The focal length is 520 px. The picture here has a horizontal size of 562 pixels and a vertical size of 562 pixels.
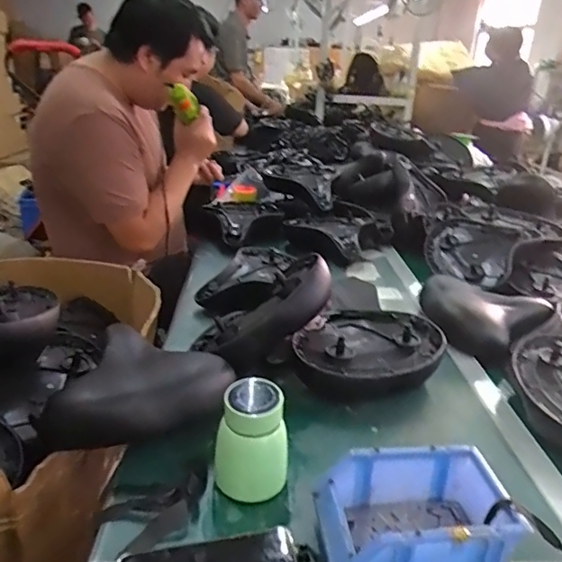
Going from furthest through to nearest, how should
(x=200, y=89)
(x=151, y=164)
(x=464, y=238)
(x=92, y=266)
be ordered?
(x=200, y=89) → (x=151, y=164) → (x=464, y=238) → (x=92, y=266)

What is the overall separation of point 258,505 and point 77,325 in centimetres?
58.1

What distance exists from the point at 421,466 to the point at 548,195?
1.369m

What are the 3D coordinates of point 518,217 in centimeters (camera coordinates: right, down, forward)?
(64.5, -17.3, 139.9)

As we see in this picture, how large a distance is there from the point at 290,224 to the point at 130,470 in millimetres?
953

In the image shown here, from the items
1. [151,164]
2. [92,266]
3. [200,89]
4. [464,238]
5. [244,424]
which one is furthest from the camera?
[200,89]

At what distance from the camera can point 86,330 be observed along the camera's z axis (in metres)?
1.009

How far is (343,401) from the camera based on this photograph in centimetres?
77.8

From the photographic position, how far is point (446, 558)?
470 mm

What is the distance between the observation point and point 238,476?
564mm

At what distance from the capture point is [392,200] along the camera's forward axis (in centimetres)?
168.1

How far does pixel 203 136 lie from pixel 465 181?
1.016 m

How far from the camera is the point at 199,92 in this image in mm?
2183

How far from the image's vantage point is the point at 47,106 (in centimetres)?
129.5

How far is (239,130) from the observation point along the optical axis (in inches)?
106.46

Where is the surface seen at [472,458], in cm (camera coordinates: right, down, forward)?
(21.0, 19.5, 56.5)

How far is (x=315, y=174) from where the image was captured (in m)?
1.732

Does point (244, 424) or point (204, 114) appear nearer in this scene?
point (244, 424)

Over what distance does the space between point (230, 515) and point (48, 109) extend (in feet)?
3.781

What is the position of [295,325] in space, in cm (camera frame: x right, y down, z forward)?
(2.3, 7.0, 80.3)

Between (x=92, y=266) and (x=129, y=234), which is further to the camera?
(x=129, y=234)

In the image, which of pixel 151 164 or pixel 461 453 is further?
pixel 151 164

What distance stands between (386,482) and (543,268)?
84.9 centimetres
